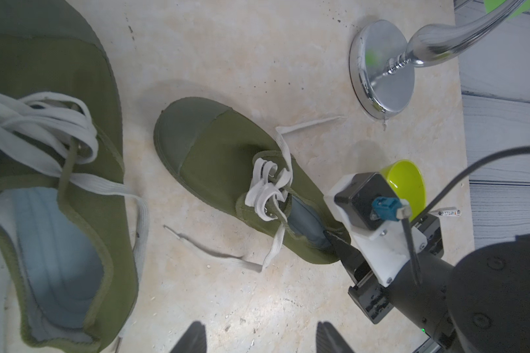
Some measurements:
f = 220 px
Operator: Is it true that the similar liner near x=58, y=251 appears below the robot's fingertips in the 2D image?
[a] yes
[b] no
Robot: b
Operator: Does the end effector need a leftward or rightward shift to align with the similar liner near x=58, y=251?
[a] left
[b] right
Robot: a
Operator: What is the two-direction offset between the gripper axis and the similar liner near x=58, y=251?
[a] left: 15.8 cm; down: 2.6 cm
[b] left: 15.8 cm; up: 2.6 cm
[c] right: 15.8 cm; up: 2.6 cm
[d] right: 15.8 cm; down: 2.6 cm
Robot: a
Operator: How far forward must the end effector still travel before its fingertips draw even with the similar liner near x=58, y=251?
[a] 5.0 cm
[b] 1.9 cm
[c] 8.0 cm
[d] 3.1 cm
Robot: c
